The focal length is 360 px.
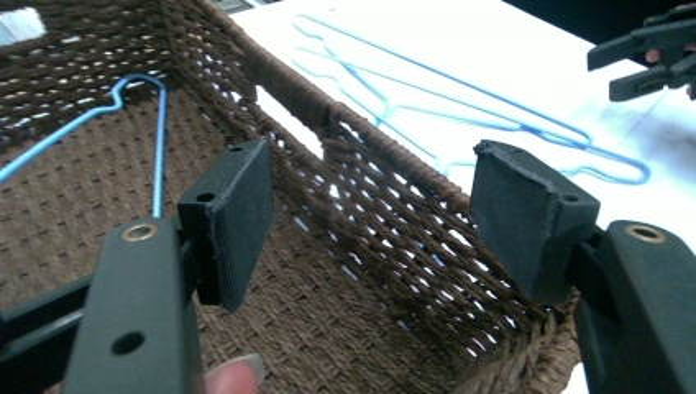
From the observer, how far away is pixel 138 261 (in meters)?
0.063

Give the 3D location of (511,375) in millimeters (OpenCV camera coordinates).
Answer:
(59, 65, 128)

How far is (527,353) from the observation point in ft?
0.424

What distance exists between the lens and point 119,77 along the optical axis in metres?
0.326

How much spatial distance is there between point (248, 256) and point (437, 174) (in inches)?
3.94

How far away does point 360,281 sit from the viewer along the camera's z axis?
0.813 ft

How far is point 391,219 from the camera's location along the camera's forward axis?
0.638 ft

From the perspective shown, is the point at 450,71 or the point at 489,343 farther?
the point at 450,71

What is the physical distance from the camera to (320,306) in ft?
0.762

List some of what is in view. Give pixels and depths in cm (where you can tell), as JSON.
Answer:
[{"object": "basket wall", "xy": [386, 204], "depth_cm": 19.5}, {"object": "boxed hanger", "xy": [122, 115]}]

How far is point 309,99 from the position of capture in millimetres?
202

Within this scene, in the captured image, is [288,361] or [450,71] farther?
[450,71]

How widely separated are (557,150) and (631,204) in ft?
0.270

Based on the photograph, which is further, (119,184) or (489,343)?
(119,184)

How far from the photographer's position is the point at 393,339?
22.5cm

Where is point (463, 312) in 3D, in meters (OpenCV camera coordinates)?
(0.059, 0.059, 0.181)

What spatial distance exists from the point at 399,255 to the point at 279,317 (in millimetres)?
88

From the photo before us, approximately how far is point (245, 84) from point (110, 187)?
0.132 meters
